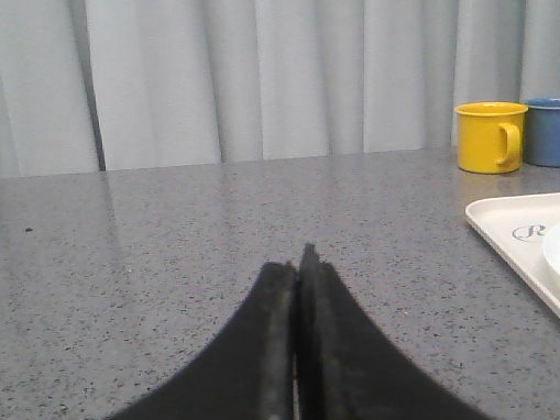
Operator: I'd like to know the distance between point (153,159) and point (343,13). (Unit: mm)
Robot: 312 millimetres
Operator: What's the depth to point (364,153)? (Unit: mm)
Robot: 718 millimetres
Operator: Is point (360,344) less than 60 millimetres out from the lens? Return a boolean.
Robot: False
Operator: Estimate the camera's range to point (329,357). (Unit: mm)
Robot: 79 millimetres
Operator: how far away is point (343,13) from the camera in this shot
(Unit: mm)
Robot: 671 millimetres
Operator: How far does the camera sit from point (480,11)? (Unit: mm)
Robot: 657 millimetres
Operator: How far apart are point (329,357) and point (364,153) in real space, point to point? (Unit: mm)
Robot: 655 millimetres
